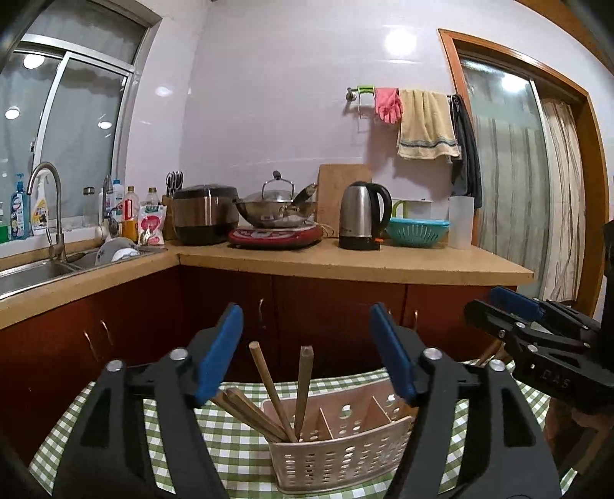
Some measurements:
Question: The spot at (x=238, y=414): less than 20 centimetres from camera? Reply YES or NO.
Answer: YES

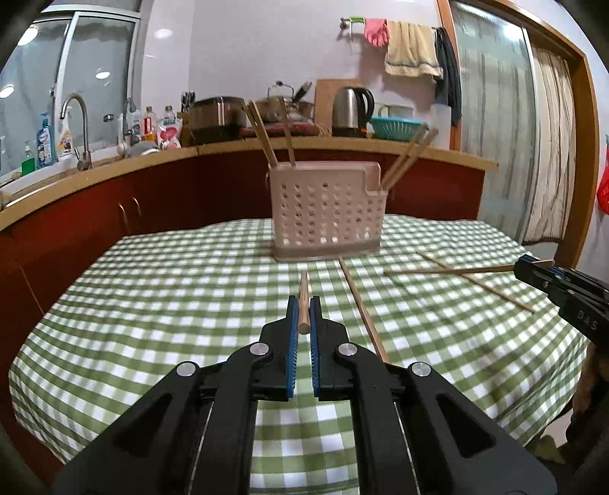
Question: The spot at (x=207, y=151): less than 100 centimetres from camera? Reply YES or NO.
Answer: YES

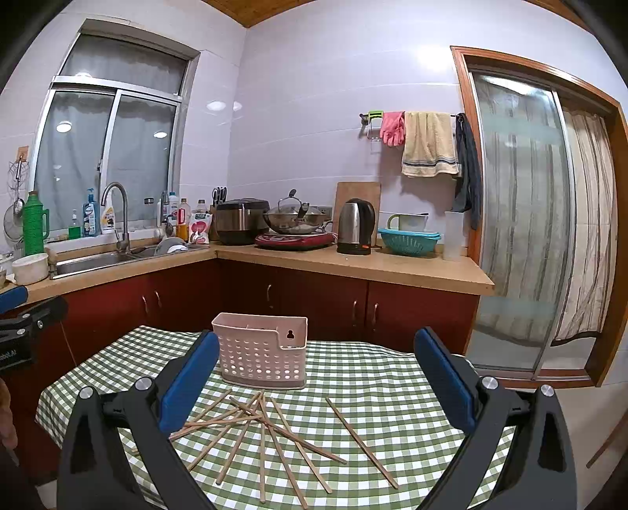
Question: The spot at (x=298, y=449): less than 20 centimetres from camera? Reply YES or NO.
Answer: NO

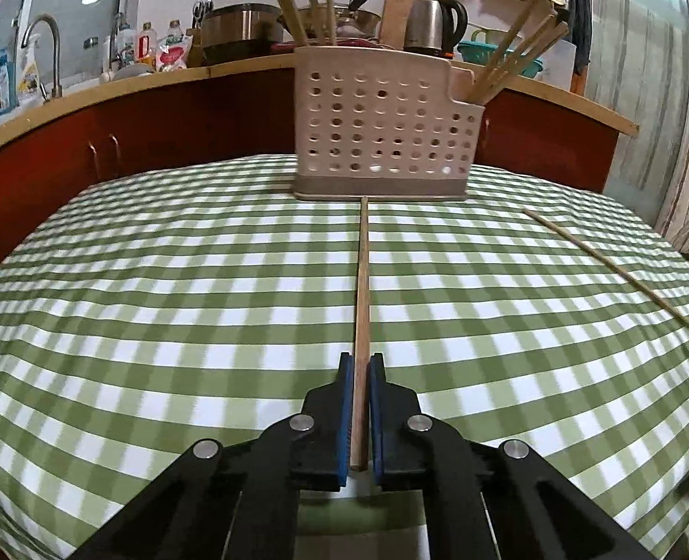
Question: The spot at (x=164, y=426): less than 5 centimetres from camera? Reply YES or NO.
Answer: NO

